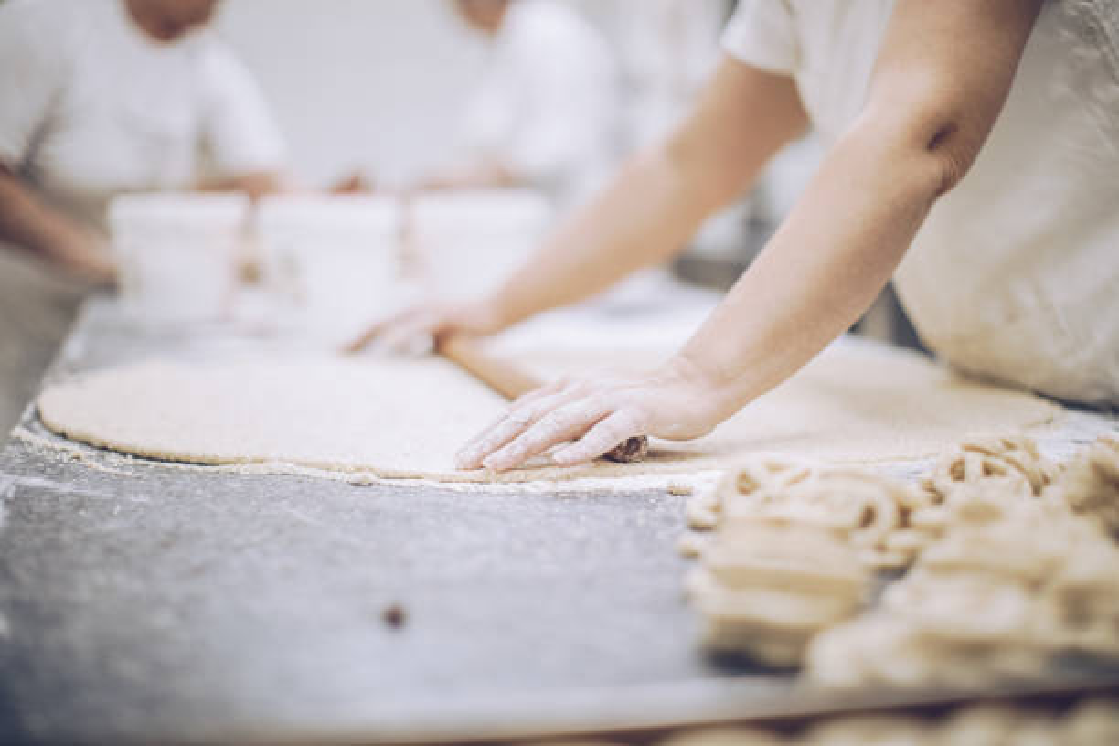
[request] Ignore everything else; how wide is the white bucket located at column 331, row 256, in metres?
[reply] 0.219 metres
[request] The rolled dough located at column 456, row 410, length end to end, in metres?
[reply] 0.884 metres
[request] Does the white bucket located at column 331, row 256 or the rolling pin located at column 518, row 384 sit farther from the camera?
[reply] the white bucket
